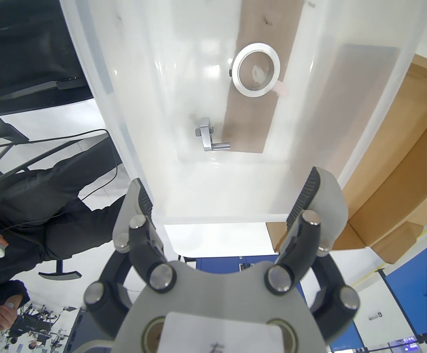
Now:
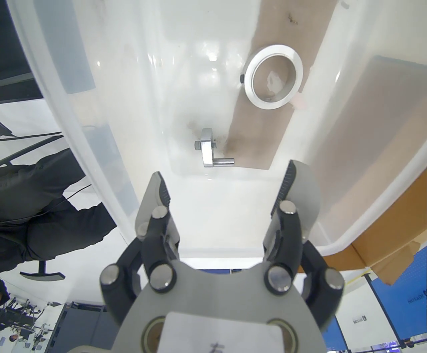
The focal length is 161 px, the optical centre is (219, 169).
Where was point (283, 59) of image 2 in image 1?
[262, 54]
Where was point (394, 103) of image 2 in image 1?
[359, 82]
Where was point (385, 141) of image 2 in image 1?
[352, 114]
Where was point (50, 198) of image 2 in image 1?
[67, 199]
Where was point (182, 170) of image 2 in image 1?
[186, 157]
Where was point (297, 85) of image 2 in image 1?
[276, 75]
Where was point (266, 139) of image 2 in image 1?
[257, 124]
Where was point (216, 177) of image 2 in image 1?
[216, 161]
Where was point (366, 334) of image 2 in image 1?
[382, 330]
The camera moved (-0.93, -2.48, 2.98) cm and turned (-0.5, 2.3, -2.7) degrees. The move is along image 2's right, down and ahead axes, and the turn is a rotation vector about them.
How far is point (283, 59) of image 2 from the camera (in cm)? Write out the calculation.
Match in image 1: (262, 54)
Lens distortion: small
Corrected for the turn = (262, 54) rotated by (0.5, -2.3, 2.7) degrees = (261, 55)
Parallax in x = 261 - 283 = -22 px
Pixels from centre = 261 - 219 = 42 px
Depth = (focal length · move right - pixels from centre · move ahead) / parallax = (161 · (-0.93) - 42 · 2.98) / (-22) = (-149.73 - 125.16) / (-22) = -274.89 / (-22) = 12.5 cm
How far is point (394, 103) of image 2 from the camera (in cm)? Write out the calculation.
Match in image 1: (359, 82)
Lens distortion: too large to triangulate
Depth by eye ≈ 11.9 cm
